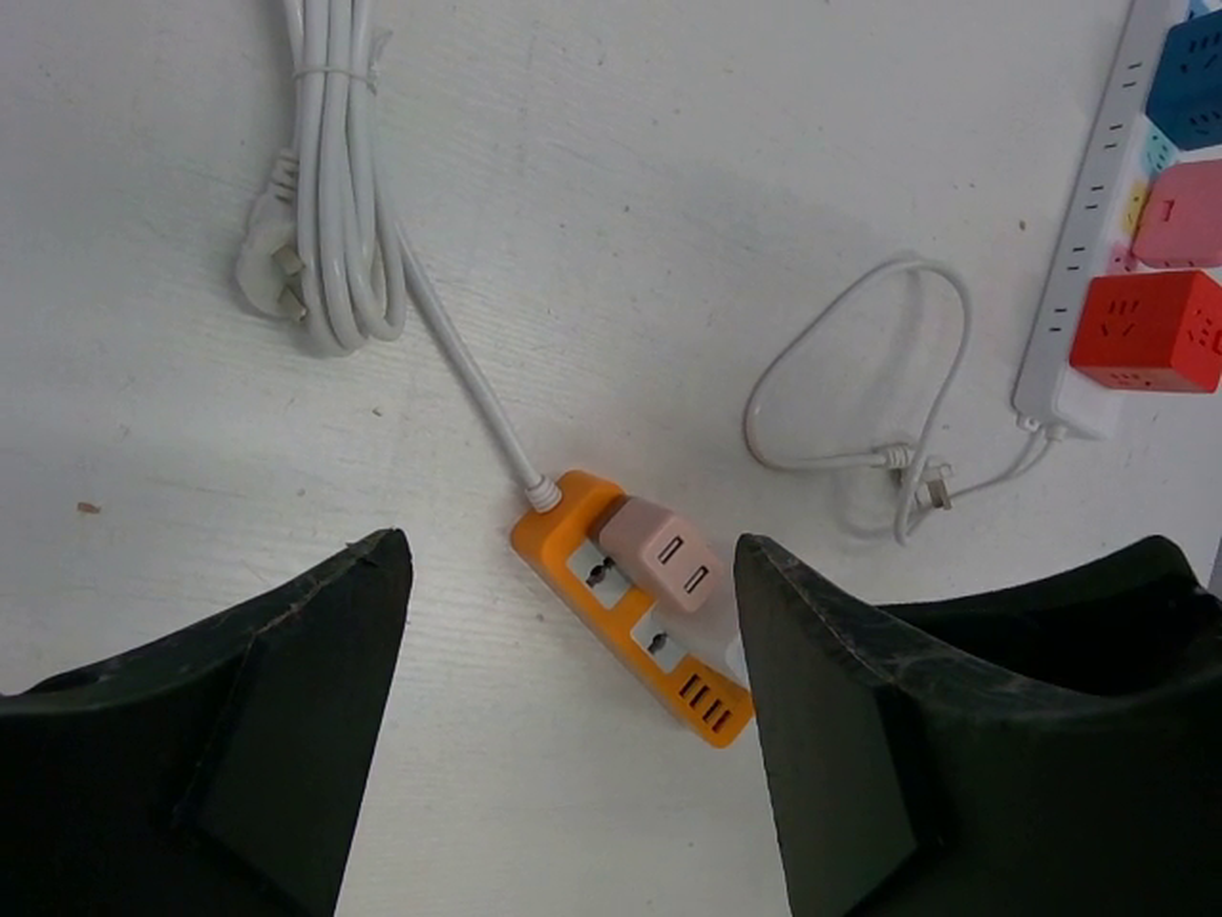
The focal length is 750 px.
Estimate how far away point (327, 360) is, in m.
0.293
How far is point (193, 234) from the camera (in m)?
0.266
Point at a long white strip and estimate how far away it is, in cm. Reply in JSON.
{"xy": [1089, 230], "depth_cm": 48.1}
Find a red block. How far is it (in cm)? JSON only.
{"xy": [1146, 329], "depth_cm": 43.6}
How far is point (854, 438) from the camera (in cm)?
43.5
